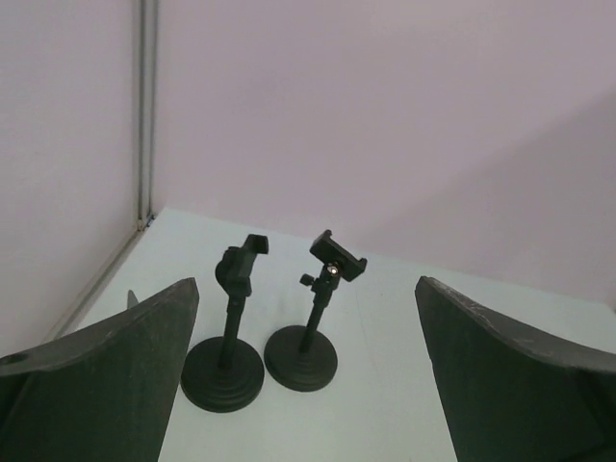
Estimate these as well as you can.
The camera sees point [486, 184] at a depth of 766 millimetres.
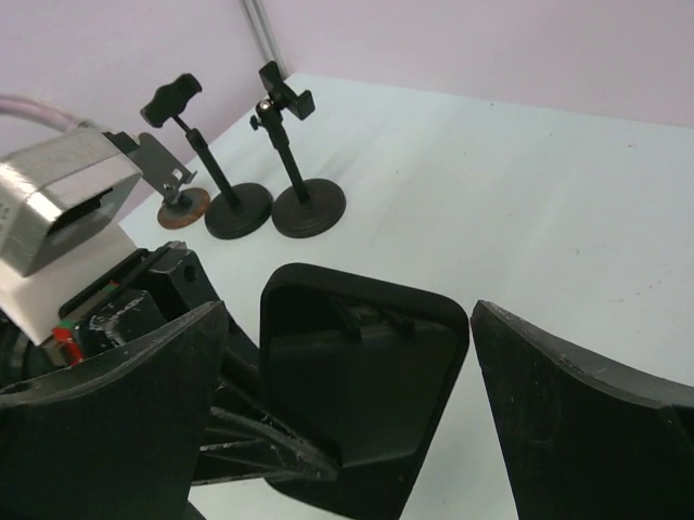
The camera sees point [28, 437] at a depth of 60 millimetres.
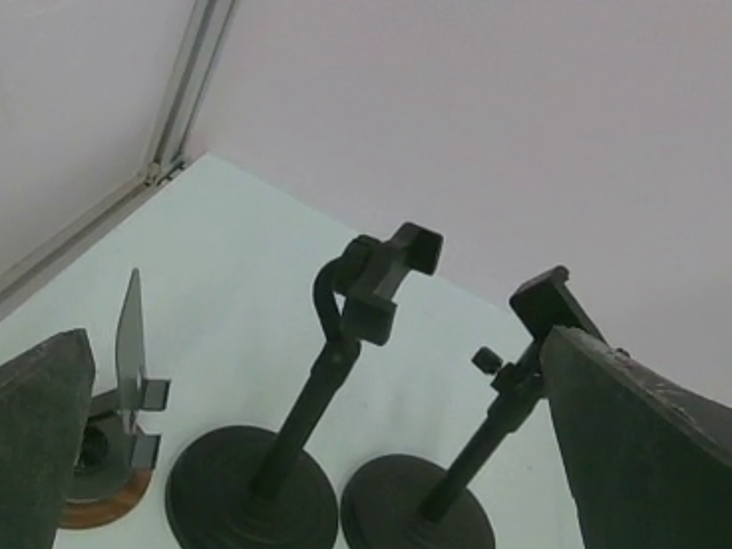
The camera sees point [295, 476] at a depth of 514 millimetres.
